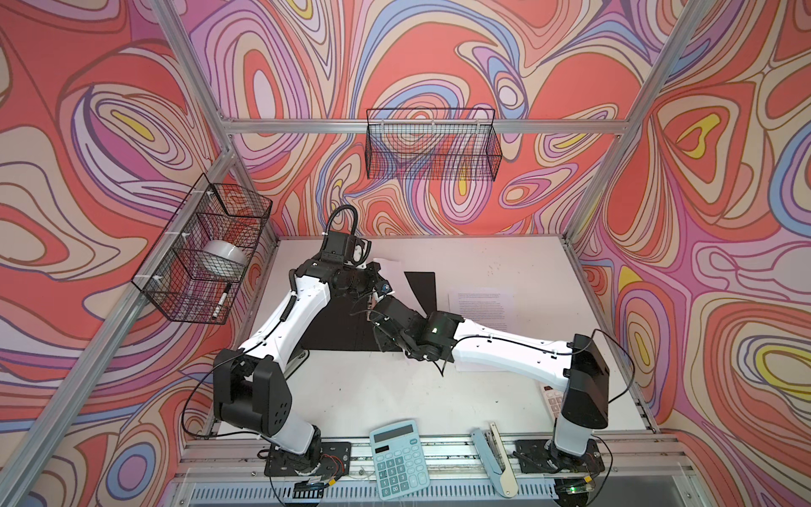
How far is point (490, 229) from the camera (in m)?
1.27
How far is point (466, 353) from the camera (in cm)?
51.6
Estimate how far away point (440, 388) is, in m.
0.86
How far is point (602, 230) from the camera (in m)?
1.07
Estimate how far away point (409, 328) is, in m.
0.57
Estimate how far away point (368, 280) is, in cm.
74.3
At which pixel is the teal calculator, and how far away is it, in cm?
(398, 455), 73.4 cm
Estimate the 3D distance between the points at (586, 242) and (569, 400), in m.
0.91
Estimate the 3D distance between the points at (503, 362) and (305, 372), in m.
0.62
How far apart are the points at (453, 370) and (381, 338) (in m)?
0.32
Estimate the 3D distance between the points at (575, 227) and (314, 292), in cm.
108.9
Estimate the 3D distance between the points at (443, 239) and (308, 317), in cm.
82.8
